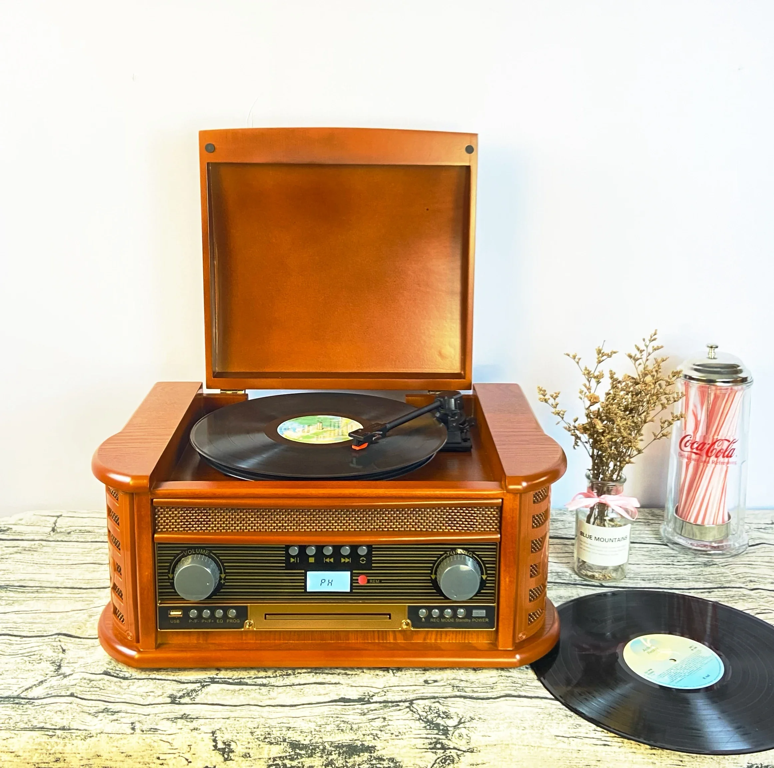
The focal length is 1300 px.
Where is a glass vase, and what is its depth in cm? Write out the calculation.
Position in the image: (601, 536)
Endpoints: (600, 580), (604, 480)
Apparent span = sqrt((604 - 600)**2 + (580 - 480)**2) = 100 px
Actual span ~ 11.8 cm
Distance = focal length * actual span / apparent span = 1300 * 11.8 / 100 = 153.4 cm
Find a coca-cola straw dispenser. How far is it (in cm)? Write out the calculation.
Position in the image: (709, 457)
Endpoints: (703, 551), (717, 345)
Apparent span = sqrt((717 - 703)**2 + (551 - 345)**2) = 206 px
Actual span ~ 25.4 cm
Distance = focal length * actual span / apparent span = 1300 * 25.4 / 206 = 160.3 cm
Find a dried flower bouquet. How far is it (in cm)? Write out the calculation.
Position in the image: (620, 411)
Endpoints: (589, 521), (655, 332)
Apparent span = sqrt((655 - 589)**2 + (521 - 332)**2) = 200 px
Actual span ~ 23.3 cm
Distance = focal length * actual span / apparent span = 1300 * 23.3 / 200 = 151.4 cm
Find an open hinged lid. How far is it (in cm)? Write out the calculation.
Position in the image: (338, 258)
Endpoints: (204, 239), (470, 276)
Apparent span = sqrt((470 - 204)**2 + (276 - 239)**2) = 269 px
Actual span ~ 32.9 cm
Distance = focal length * actual span / apparent span = 1300 * 32.9 / 269 = 159.0 cm
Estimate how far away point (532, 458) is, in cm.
136.4
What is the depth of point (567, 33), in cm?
158.2
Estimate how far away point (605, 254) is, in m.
1.652
